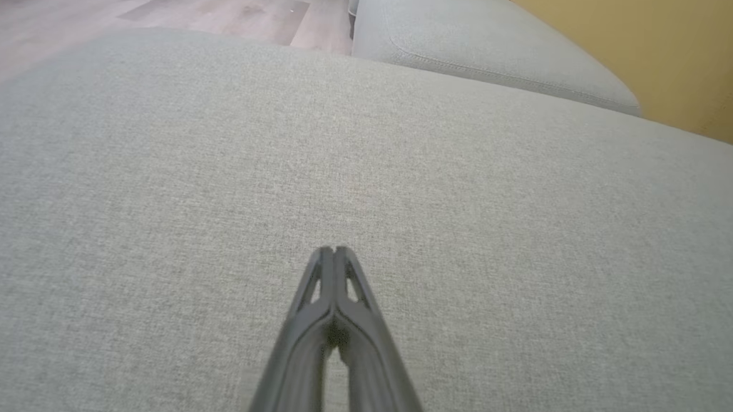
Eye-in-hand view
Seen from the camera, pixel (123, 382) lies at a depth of 12.8cm.
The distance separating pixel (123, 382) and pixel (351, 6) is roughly 189.8cm.
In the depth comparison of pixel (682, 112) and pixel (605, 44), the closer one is pixel (682, 112).
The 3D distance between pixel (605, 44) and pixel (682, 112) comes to 32.5cm.
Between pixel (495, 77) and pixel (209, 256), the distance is 65.6cm.
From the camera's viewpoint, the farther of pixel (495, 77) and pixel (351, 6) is pixel (351, 6).
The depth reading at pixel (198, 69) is 32.0cm.
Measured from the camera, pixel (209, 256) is 17.2cm away.
